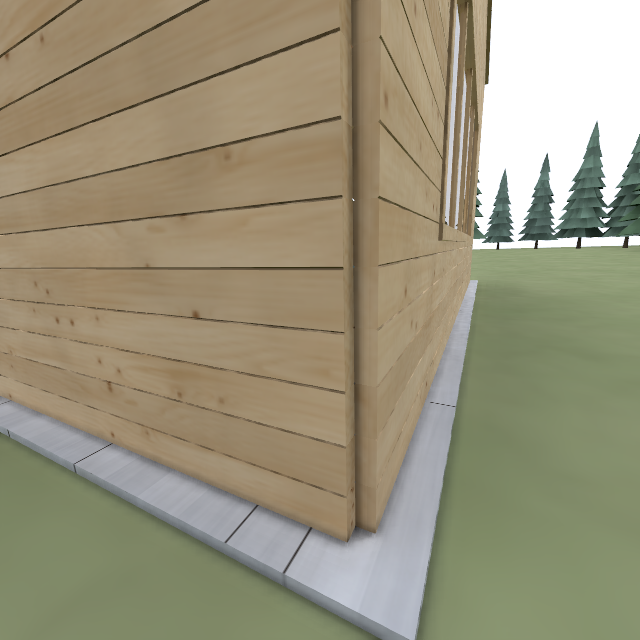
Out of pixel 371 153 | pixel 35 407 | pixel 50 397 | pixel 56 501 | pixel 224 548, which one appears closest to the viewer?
pixel 371 153

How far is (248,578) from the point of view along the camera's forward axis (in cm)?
79.3

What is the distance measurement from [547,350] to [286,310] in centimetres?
243.3

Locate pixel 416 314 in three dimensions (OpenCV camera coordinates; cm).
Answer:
(36.0, -2.1, 116.9)

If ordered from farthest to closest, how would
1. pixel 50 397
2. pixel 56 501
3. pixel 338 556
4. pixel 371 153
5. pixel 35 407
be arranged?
1. pixel 35 407
2. pixel 50 397
3. pixel 56 501
4. pixel 338 556
5. pixel 371 153

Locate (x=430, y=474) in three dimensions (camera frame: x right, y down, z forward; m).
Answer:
(0.380, 0.531, 1.075)

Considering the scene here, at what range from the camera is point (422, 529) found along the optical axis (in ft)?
2.848

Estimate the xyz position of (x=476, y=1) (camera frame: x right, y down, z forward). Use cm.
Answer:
(130.0, -264.6, 260.0)

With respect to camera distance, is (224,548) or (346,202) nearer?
(346,202)

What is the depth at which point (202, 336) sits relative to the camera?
918 mm

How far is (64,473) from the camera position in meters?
1.198

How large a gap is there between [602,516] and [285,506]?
948 millimetres

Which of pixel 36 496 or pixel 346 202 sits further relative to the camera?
pixel 36 496

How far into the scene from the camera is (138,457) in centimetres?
121.5

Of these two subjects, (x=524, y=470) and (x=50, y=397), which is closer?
(x=524, y=470)

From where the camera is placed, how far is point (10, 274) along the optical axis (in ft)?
4.606

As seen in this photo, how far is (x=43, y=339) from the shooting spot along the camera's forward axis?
54.82 inches

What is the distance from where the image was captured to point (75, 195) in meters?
1.055

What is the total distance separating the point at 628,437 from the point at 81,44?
2376 millimetres

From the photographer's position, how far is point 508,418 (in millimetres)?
1474

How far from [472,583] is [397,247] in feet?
2.809

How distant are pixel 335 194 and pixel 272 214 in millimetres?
162

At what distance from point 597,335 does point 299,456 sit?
121.44 inches
